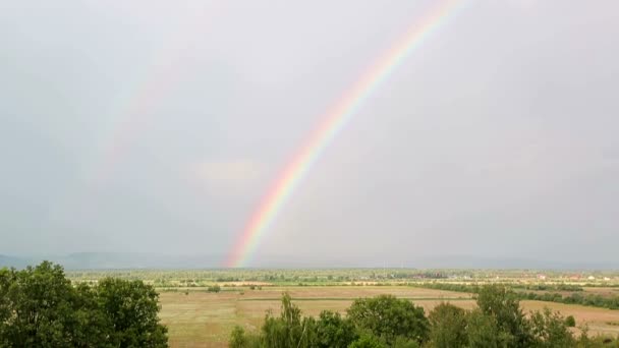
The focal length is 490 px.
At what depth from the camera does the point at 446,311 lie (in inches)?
2211

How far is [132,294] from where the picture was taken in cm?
3791

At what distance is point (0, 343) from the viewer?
31.1m

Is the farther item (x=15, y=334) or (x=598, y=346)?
(x=598, y=346)

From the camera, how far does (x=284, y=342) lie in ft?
122

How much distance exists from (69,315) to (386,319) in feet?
116

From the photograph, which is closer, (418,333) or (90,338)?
(90,338)

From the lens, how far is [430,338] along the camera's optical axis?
55.1 m

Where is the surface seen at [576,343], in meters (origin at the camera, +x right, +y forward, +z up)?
(24.97, 45.66, -15.84)

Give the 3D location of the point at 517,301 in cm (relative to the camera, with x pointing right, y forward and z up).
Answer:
(1932, 4534, -1186)

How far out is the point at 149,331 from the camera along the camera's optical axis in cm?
3756

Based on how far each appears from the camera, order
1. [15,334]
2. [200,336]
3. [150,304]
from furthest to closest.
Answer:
[200,336], [150,304], [15,334]

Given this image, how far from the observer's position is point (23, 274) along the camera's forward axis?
1326 inches

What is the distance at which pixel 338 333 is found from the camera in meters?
43.2

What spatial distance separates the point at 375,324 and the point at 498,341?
17540 mm

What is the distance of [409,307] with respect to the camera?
59.6 metres

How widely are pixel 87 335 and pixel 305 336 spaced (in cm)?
1569

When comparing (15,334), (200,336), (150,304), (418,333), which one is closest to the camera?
(15,334)

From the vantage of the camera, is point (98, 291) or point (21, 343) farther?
point (98, 291)

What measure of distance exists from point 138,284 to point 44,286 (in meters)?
7.40

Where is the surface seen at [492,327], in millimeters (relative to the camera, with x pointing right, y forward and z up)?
(15534, 41531, -13025)

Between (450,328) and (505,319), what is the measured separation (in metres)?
5.31

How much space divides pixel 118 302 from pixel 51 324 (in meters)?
5.75
